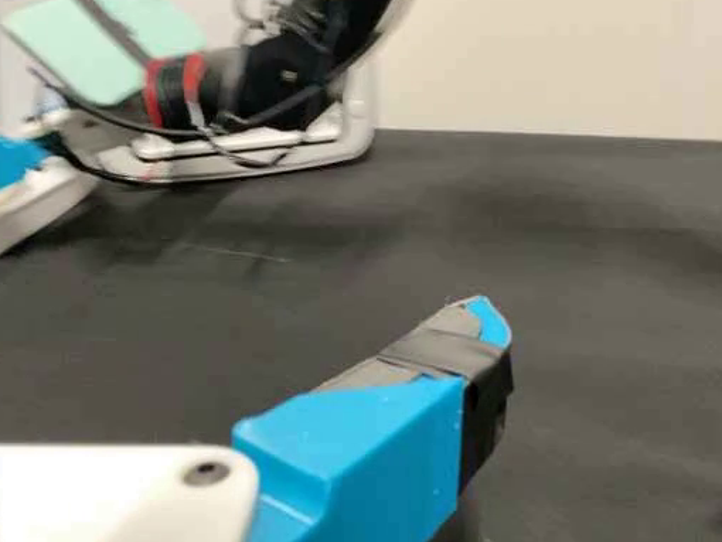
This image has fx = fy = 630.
How far does the spot at pixel x=262, y=235 lie from the point of view of this shot? Answer in a sentence.
Answer:
In this image, the depth of the spot at pixel x=262, y=235 is roughly 20.0 in.
How far off is the spot at pixel x=166, y=225 from whoever took this picture? Answer in a sentence.
Answer:
The distance between the lens and the spot at pixel x=166, y=225 is 21.0 in.
The spot at pixel x=637, y=137 vs the spot at pixel x=222, y=228: is the first one farther from the camera?
Answer:
Yes
Quick one: depth of the spot at pixel x=593, y=470? Answer in a sentence.
Answer:
From the lens, the spot at pixel x=593, y=470 is about 11.0 in away.
Can you tell how far the spot at pixel x=457, y=221 is from the camera? Answer in a sentence.
Answer:
In camera coordinates, the spot at pixel x=457, y=221 has a depth of 20.4 in.
What's the distance from my viewpoint to the spot at pixel x=147, y=186? Answer in a sentence.
Answer:
Relative to the camera, the spot at pixel x=147, y=186 sits at a depth of 24.3 in.
